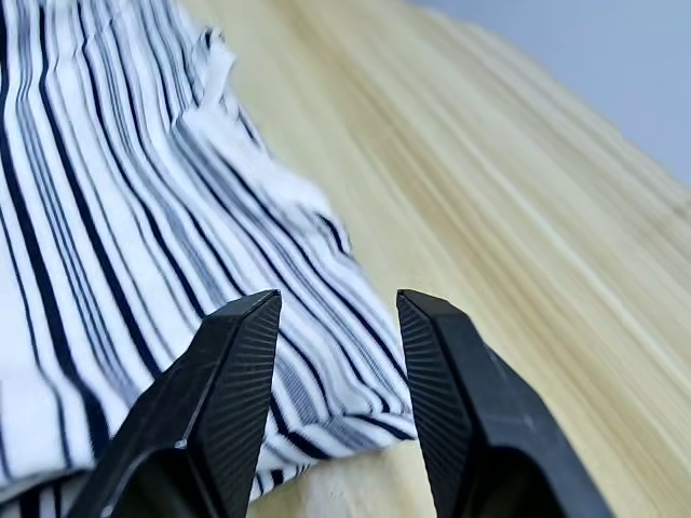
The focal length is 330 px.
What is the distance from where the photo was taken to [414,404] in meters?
0.09

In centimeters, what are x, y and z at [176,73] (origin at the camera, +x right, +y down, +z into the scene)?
(-10.2, -12.6, 20.1)

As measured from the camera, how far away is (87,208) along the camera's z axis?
0.432 ft

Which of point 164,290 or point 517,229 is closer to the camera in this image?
point 164,290

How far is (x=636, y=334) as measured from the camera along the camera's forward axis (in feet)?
0.72

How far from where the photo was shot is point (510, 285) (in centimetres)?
20.3

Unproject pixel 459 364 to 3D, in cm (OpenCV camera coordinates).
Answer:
(2.2, 1.6, 6.1)

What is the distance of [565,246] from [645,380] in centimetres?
10.6

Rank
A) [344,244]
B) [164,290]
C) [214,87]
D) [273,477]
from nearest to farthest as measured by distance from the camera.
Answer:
[273,477] → [164,290] → [344,244] → [214,87]

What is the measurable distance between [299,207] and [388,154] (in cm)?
10.6

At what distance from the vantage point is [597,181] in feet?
1.24

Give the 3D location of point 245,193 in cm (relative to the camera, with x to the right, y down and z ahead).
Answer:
(-4.8, -4.2, 16.2)

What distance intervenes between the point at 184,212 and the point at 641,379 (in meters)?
0.27

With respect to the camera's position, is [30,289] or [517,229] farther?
[517,229]

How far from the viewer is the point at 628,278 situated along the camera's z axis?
10.33 inches

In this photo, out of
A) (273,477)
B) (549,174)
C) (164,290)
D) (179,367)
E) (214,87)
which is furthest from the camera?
(549,174)

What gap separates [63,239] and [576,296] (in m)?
0.28

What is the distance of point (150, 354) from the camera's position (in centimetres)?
10.7

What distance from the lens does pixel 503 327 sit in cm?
17.9

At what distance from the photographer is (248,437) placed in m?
0.07

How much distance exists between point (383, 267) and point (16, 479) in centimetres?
14.6

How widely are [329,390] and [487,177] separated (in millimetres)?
239
